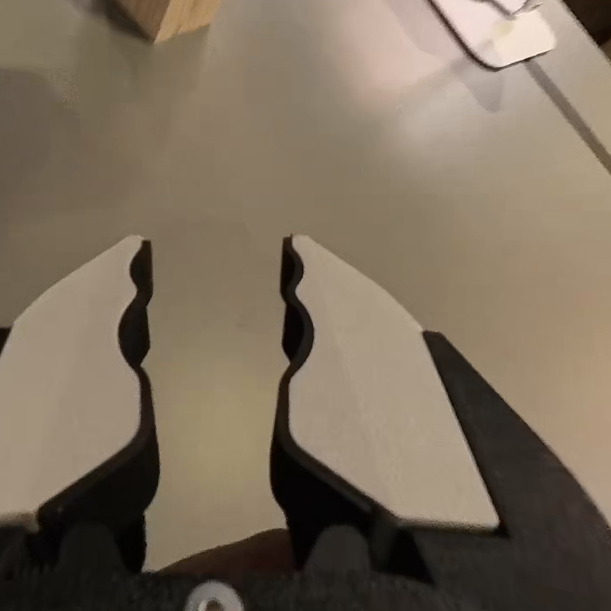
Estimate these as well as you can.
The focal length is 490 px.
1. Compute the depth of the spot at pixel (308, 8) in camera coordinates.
359 mm
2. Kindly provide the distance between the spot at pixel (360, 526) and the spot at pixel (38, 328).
64 mm
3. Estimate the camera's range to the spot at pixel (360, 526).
69 mm
